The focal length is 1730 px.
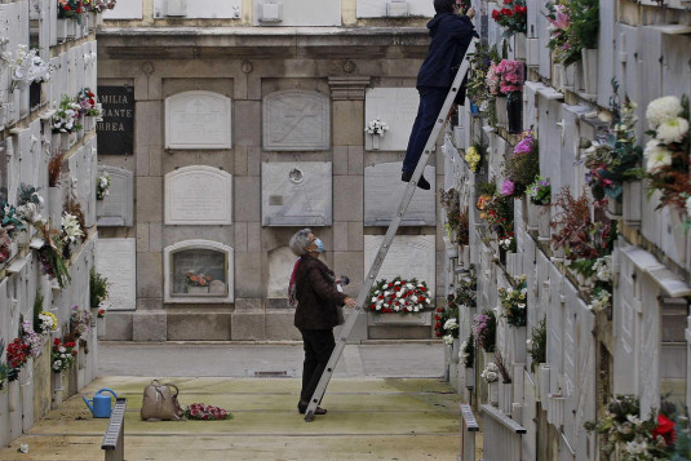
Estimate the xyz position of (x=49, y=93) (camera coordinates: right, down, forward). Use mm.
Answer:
(-3567, -1651, 20791)

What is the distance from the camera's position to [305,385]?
18865 mm

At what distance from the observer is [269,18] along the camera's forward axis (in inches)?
1128

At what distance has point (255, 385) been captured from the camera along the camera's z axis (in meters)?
22.7

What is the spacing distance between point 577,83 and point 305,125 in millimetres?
16443

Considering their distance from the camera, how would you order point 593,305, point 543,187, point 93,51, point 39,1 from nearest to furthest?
point 593,305 → point 543,187 → point 39,1 → point 93,51

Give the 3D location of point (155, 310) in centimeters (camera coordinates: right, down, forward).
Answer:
(-319, 135, 2905)

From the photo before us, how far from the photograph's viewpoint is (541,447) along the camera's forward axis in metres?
14.7

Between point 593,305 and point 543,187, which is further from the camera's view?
point 543,187

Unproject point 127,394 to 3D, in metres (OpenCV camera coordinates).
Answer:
(-2.77, 2.08, 21.96)

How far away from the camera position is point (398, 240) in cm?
2887

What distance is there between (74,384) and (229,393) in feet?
8.04

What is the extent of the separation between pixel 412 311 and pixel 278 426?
11016 millimetres

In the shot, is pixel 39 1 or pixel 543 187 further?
pixel 39 1

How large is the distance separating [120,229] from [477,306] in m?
10.1

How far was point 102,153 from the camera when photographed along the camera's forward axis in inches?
1138

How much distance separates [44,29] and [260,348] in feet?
31.1

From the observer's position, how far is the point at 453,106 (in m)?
19.7

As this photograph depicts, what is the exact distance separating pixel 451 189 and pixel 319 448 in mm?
7391

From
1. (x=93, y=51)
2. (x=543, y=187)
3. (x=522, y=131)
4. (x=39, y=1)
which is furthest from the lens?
(x=93, y=51)

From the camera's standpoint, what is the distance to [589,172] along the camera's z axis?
1051cm

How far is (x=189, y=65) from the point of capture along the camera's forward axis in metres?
28.8

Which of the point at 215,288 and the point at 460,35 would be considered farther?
the point at 215,288
